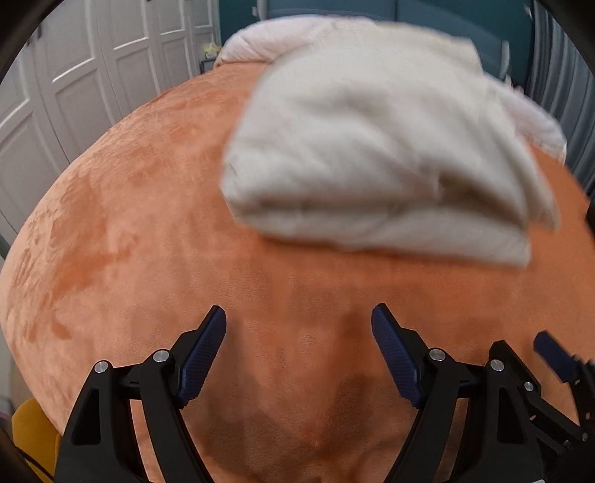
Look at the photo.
depth margin pixel [175, 202] over pixel [265, 251]	1.2 in
measured depth of pixel [161, 113]	13.5 in
direct distance pixel [151, 356]–pixel [161, 113]	18.7 in
sensor-to-pixel [151, 356] distance	2.6 in
which nearer pixel [167, 375] vs pixel [282, 363]	pixel [167, 375]
point-to-point distance pixel [167, 375]–pixel [265, 251]	4.0 in
distance pixel [282, 363] to pixel [175, 202]	6.3 in
pixel [148, 162] distance to camera	9.0 in
